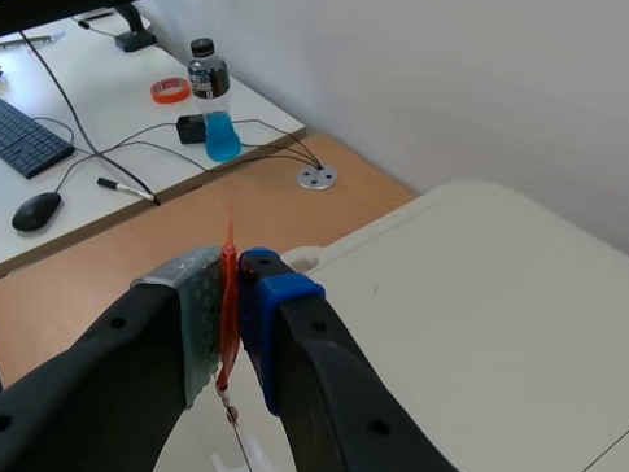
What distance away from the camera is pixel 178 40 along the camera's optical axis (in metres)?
1.51

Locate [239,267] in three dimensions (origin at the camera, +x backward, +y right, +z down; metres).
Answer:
(-0.122, -0.018, 0.008)

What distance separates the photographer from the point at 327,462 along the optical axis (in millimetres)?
68

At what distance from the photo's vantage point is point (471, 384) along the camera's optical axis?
0.39 metres

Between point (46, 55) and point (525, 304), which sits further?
point (46, 55)

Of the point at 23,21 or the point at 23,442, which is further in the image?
the point at 23,21

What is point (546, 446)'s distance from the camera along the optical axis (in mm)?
349

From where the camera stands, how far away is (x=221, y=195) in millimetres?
938

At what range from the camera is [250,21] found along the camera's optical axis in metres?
1.10

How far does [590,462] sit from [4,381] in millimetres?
689

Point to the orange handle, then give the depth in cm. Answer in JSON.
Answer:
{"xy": [228, 335], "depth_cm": 12.5}

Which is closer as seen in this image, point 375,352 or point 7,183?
point 375,352

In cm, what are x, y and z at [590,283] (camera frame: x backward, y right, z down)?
(-45.3, 24.0, 4.2)

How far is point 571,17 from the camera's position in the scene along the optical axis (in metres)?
0.55

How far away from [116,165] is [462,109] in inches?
26.11

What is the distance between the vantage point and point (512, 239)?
49.7 centimetres

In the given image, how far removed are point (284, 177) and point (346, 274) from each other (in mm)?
524

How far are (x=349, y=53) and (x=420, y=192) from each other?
265 mm
